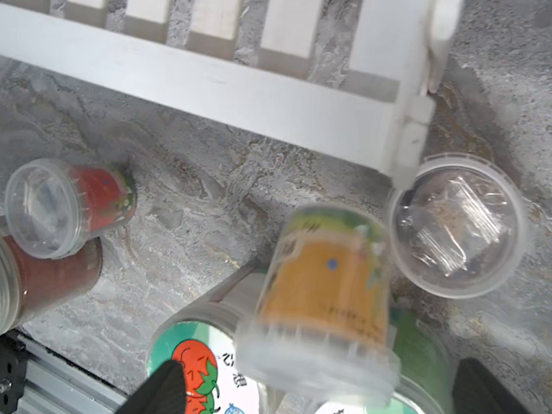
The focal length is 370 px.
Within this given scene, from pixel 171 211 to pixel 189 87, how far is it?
0.20 metres

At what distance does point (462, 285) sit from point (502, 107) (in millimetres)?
112

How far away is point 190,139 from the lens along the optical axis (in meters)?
0.30

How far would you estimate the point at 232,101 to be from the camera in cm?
12.8

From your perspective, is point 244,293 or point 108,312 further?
point 108,312

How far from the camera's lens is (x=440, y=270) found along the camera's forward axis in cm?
18.8

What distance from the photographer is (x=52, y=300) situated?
334 mm

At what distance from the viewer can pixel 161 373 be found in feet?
0.31

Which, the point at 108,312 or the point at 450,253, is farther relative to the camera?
the point at 108,312

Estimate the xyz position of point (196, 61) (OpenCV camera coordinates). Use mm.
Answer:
(-27, -48, 129)

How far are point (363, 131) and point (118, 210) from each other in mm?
259

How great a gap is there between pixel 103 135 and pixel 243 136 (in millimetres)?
134

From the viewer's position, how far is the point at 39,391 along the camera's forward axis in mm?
422

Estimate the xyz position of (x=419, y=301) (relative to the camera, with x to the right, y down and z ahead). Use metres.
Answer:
(0.103, 0.062, 0.256)

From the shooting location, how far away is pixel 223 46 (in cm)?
13.6

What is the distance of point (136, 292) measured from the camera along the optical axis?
35.2 centimetres

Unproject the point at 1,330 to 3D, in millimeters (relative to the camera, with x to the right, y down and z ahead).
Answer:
(-198, 83, 306)

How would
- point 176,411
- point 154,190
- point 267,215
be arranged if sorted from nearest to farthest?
point 176,411, point 267,215, point 154,190

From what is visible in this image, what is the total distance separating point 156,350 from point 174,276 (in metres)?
0.10

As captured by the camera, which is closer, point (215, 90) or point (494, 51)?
point (215, 90)

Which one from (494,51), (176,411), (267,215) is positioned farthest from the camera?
(267,215)

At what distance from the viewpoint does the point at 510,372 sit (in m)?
0.24

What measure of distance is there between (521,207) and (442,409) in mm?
102
